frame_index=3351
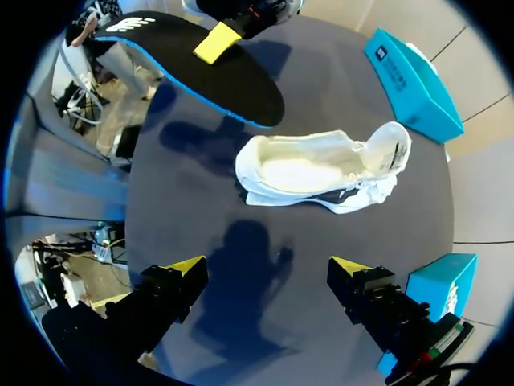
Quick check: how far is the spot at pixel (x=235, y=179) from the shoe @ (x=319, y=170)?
144 mm
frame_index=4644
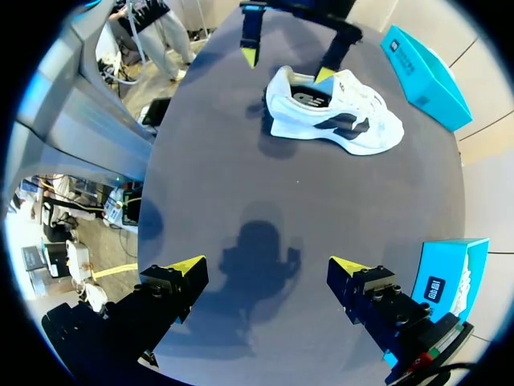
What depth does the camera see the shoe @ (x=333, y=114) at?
210 mm
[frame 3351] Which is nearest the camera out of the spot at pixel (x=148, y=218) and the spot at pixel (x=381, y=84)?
the spot at pixel (x=148, y=218)
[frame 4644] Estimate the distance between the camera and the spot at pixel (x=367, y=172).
288 mm
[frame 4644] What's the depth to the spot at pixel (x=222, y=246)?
270 mm
